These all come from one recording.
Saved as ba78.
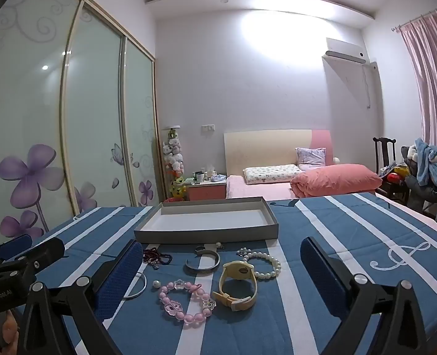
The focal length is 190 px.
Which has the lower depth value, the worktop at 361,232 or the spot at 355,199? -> the worktop at 361,232
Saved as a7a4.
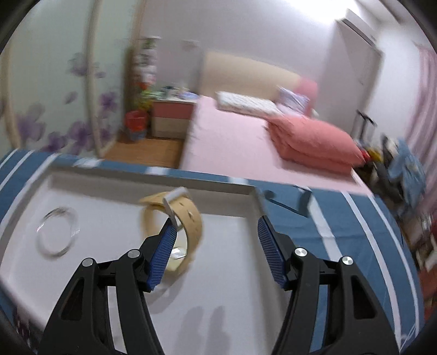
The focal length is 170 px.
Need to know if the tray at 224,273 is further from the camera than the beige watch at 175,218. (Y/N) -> Y
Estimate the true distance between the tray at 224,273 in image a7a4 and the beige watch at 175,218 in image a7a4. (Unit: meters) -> approx. 0.09 m
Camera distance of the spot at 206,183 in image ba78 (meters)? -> approx. 2.22 m
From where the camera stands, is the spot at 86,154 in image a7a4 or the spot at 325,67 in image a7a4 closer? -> the spot at 86,154 in image a7a4
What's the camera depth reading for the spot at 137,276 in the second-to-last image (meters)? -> approx. 0.28 m
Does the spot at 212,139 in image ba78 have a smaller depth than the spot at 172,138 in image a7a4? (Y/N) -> N
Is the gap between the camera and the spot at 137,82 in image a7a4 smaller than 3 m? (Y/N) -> Y
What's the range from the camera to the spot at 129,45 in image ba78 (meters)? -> approx. 1.54 m
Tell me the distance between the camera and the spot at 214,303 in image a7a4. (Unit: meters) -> approx. 0.12 m
